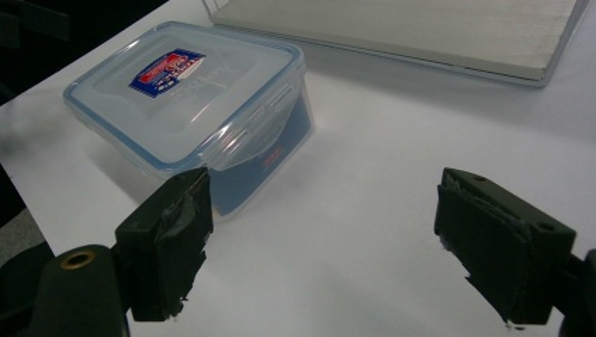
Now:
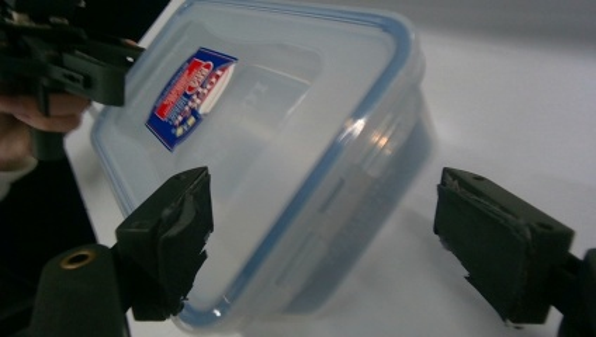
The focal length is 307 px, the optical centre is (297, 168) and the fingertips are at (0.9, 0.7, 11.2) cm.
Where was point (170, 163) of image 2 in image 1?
[153, 104]
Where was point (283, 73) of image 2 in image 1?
[233, 61]
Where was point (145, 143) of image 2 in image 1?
[127, 96]
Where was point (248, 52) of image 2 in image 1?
[211, 51]
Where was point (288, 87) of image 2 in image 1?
[236, 68]
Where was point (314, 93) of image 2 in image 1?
[249, 75]
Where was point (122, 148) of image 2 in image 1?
[101, 100]
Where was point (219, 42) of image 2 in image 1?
[192, 47]
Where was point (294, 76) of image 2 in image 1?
[239, 63]
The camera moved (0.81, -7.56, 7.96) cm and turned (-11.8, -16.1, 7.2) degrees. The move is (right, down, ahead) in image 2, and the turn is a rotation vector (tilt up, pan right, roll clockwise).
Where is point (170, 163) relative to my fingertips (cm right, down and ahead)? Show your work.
Same point in image 1: (153, 104)
Lens distortion: small
With the camera's turn undone = (153, 104) rotated by (11.8, 16.1, -7.2) degrees = (233, 56)
Disparity in y = 56 - 163 = -107 px
Pixels from centre = 56 - 168 = -112 px
Depth = (focal length * move down - pixels from centre * move ahead) / disparity = (307 * (-7.56) - (-112) * 7.96) / (-107) = (-2320.92 - (-891.52)) / (-107) = -1429.4 / (-107) = 13.4 cm
Right of the camera = (x - centre x) * depth / focal length = (170 - 297) * 13.4 / 307 = -5.5 cm
Down from the camera = (y - centre y) * depth / focal length = (163 - 168) * 13.4 / 307 = -0.2 cm
From the fingertips = (right, down, depth) - fingertips = (-5.5, -0.2, 13.4) - (0.9, 0.7, 11.2) = (-6.4, -0.9, 2.2) cm
Would the fingertips close on that exact spot? no
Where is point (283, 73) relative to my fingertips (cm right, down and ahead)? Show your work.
Same point in image 1: (233, 61)
Lens distortion: small
With the camera's turn undone = (233, 61) rotated by (11.8, 16.1, -7.2) degrees = (300, -8)
Disparity in y = -8 - 73 = -81 px
Pixels from centre = -8 - 168 = -176 px
Depth = (focal length * move down - pixels from centre * move ahead) / disparity = (307 * (-7.56) - (-176) * 7.96) / (-81) = (-2320.92 - (-1400.96)) / (-81) = -919.96 / (-81) = 11.4 cm
Right of the camera = (x - centre x) * depth / focal length = (283 - 297) * 11.4 / 307 = -0.5 cm
Down from the camera = (y - centre y) * depth / focal length = (73 - 168) * 11.4 / 307 = -3.5 cm
From the fingertips = (right, down, depth) - fingertips = (-0.5, -3.5, 11.4) - (0.9, 0.7, 11.2) = (-1.4, -4.2, 0.2) cm
Would the fingertips close on that exact spot? no
